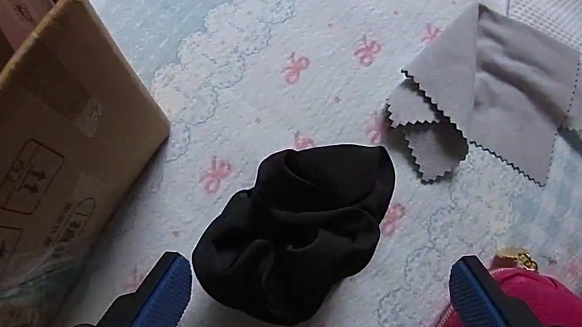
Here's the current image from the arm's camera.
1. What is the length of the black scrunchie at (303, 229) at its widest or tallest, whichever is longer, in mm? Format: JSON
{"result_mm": 74}
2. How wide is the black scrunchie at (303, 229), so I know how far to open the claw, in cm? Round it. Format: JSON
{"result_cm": 4}
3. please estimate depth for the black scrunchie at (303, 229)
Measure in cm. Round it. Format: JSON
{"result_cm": 11}
